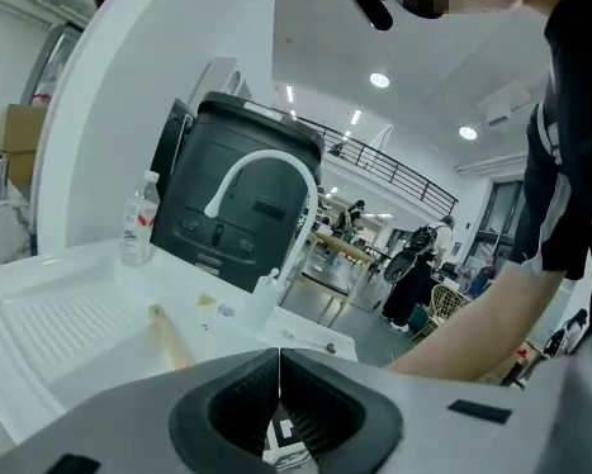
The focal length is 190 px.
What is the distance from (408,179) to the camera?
535.6cm

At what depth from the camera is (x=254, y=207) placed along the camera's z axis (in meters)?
0.689

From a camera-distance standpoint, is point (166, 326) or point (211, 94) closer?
point (166, 326)

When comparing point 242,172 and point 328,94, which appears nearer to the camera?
point 242,172

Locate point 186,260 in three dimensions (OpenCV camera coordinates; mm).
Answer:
(-419, 86, 665)

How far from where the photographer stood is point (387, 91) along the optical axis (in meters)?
4.230

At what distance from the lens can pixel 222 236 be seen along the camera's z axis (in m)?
0.681

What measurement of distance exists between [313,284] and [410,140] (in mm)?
6042

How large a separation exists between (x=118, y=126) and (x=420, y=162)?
6827 millimetres

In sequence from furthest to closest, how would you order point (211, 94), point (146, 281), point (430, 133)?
point (430, 133) > point (211, 94) > point (146, 281)

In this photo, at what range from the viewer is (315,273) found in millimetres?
1257

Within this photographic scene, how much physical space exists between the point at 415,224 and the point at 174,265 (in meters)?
6.591

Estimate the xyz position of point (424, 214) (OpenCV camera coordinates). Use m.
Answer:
(3.890, -0.727, 5.352)

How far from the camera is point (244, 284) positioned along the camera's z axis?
2.388 feet

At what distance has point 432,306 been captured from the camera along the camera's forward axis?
124.0 cm

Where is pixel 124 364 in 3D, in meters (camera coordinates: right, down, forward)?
(-0.296, 0.218, 0.215)

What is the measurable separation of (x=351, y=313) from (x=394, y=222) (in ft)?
14.696

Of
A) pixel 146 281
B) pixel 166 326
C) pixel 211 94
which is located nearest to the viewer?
pixel 166 326

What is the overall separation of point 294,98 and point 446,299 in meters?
6.285

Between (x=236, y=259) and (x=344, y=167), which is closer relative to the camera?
(x=236, y=259)

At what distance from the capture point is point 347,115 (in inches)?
205.34

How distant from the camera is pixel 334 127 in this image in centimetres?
557.7

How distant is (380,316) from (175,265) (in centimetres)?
258.7
